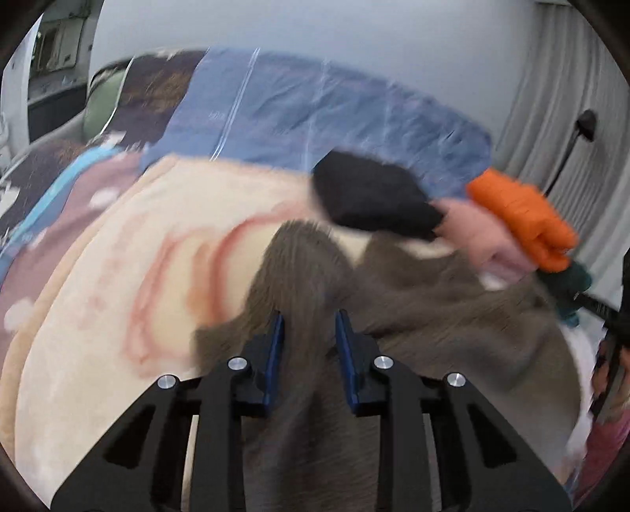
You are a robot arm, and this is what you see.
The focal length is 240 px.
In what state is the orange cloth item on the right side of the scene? The orange cloth item is folded.
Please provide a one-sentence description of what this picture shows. A black two-fingered gripper with blue tips is positioned at a greyish-brown fuzzy fabric, with several blankets and cloth items spread out behind it in a room.
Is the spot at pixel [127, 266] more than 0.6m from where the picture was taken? no
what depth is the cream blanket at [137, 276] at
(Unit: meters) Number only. 0.234
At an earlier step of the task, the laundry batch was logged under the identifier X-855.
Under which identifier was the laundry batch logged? Identifier X-855
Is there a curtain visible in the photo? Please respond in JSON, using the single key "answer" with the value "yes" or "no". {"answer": "yes"}
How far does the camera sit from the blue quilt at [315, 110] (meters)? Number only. 0.839
